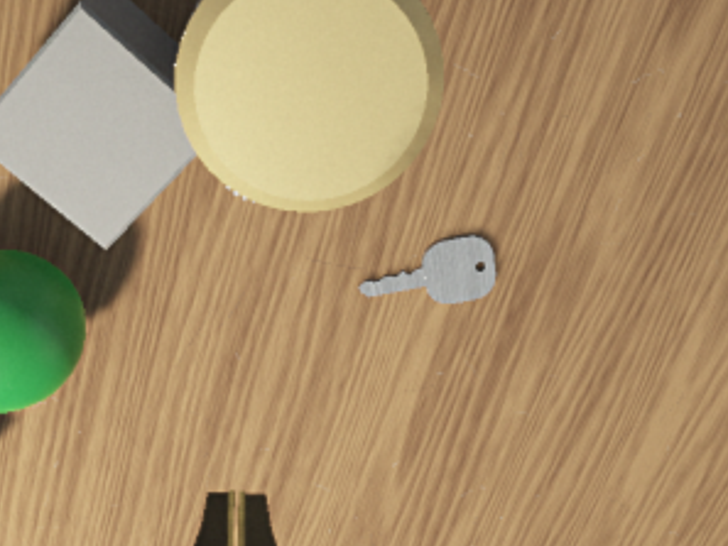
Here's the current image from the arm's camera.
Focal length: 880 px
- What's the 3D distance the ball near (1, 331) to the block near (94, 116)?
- 7.9 centimeters
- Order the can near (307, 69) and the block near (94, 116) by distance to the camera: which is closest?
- the can
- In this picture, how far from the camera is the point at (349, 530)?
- 38.5 centimeters
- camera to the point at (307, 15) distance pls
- 16.1 centimeters
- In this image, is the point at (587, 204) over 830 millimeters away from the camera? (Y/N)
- N
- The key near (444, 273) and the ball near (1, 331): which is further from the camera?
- the key
